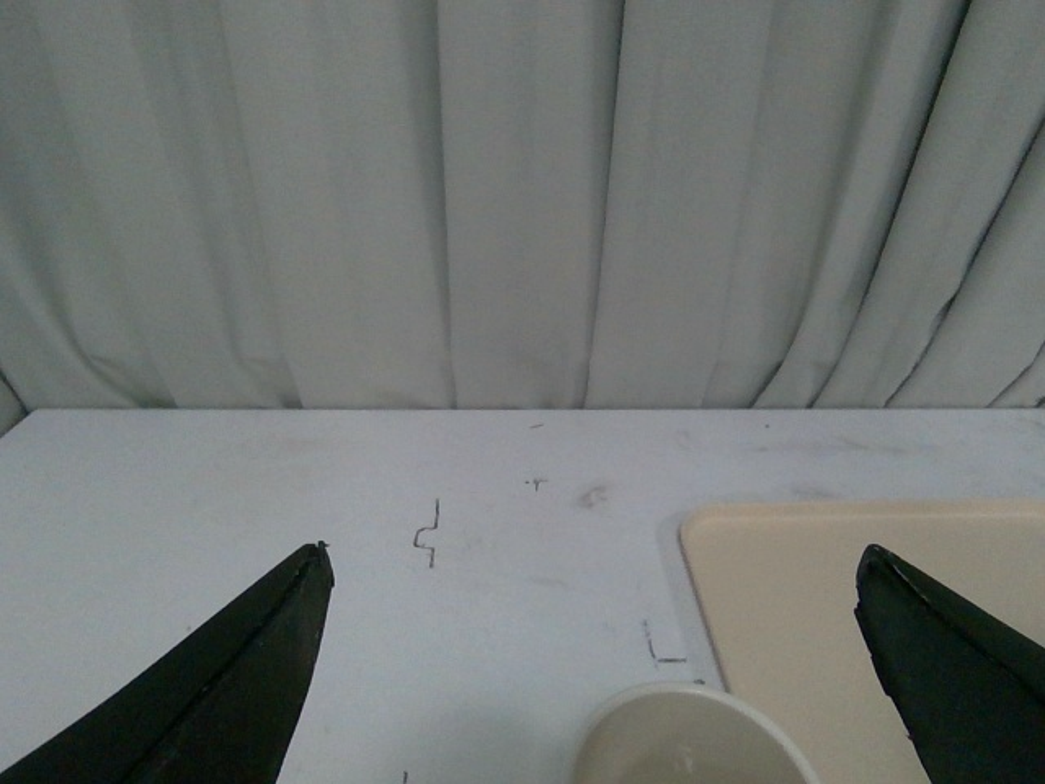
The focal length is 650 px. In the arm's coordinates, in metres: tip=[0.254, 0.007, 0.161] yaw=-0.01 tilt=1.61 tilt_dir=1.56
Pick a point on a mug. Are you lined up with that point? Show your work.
Mug: at (694, 743)
Spot straight below the gripper: below the picture
Offset right in the picture ≈ 0.069 m
Offset up in the picture ≈ 0.097 m
Picture right, in the arm's axes = (cos(yaw), sin(yaw)) = (cos(-0.01), sin(-0.01)) = (1.000, -0.010)
Picture up, in the arm's axes = (-sin(yaw), cos(yaw)) = (0.010, 1.000)
Move = offset right * picture right + offset up * picture up = 0.069 * (1.000, -0.010) + 0.097 * (0.010, 1.000) = (0.070, 0.096) m
Goal = tip + move = (0.254, 0.007) + (0.070, 0.096) = (0.324, 0.103) m
Distance to move = sqrt(0.070^2 + 0.096^2) = 0.119 m
Lined up (within 0.02 m)? 0.119 >= 0.02, so no
